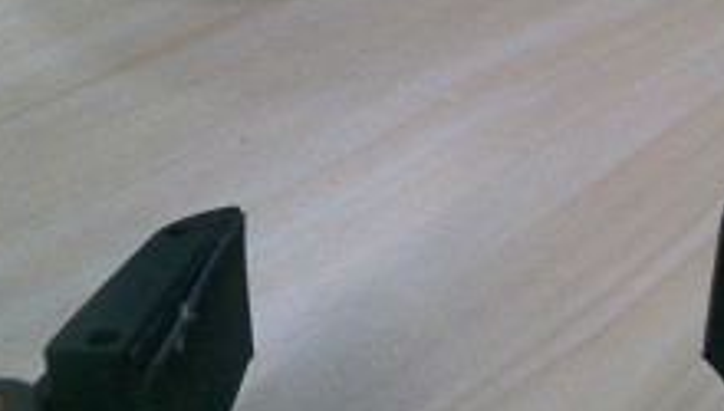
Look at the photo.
Question: Need depth of pixel <294, 195> from the camera. Answer in cm.
Answer: It's roughly 15.7 cm from the lens.

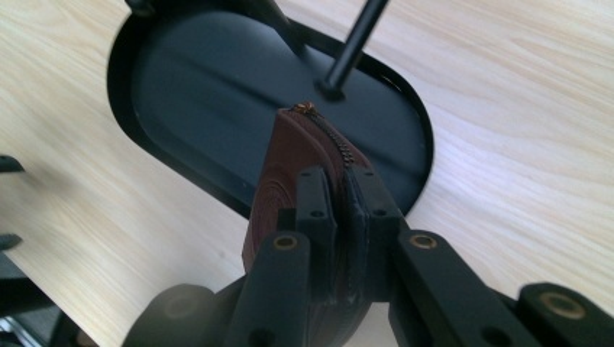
Question: Need depth of pixel <29, 146> from the camera. Answer in cm.
Answer: It's roughly 34.1 cm from the lens.

